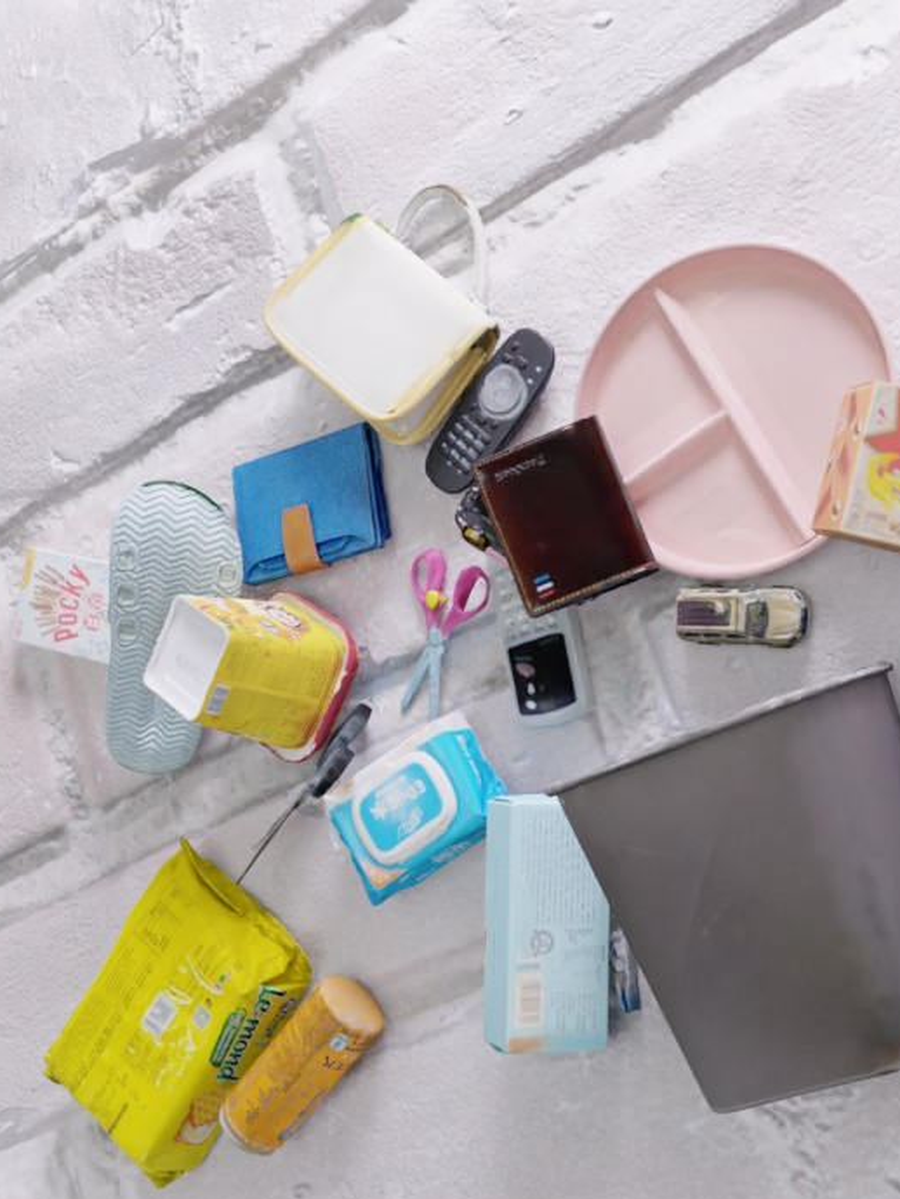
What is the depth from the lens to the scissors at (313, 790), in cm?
121.7
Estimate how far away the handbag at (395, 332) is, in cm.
120.6
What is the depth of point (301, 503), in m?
1.229
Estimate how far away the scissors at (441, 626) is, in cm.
118.6
